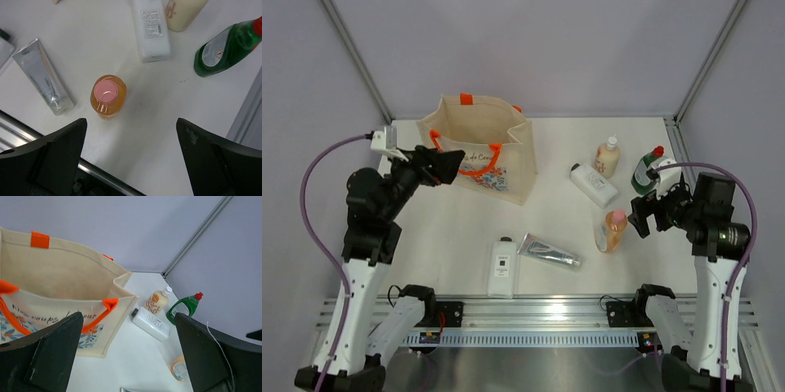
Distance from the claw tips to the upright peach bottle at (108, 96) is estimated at 2.6 inches.
